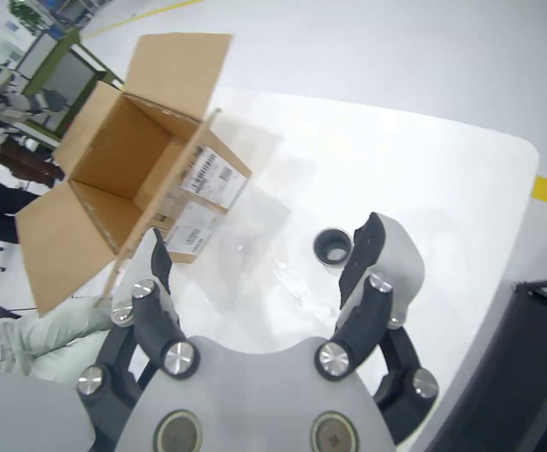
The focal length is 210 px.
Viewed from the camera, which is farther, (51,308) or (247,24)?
(247,24)

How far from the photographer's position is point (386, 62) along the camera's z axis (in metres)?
1.09

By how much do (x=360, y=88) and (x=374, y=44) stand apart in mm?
356

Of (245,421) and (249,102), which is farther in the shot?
(249,102)

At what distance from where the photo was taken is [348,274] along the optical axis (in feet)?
0.31

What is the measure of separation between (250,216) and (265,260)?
0.303ft

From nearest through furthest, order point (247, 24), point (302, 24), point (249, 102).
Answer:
point (249, 102) < point (302, 24) < point (247, 24)

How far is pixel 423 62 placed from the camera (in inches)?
39.41

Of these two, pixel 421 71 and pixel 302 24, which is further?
pixel 302 24

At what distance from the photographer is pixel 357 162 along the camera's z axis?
1.141 ft

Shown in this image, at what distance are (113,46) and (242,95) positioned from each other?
3869 millimetres

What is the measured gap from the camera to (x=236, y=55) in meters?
1.61

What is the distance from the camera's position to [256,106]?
19.14 inches

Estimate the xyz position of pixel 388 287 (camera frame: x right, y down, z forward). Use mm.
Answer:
(45, 25, 71)

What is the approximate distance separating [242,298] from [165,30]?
3242mm

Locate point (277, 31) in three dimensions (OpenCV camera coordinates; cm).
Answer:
(9.6, -147.9, 152.0)

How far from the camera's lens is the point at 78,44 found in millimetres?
1210

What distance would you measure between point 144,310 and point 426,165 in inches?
15.52

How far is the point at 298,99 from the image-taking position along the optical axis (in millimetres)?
444

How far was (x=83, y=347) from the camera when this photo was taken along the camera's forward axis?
2.275 ft

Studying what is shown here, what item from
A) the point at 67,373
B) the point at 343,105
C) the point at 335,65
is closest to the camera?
the point at 343,105

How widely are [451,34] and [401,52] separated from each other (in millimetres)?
303

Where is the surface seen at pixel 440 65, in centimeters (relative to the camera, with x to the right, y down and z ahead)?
(92.7, -80.8, 96.1)
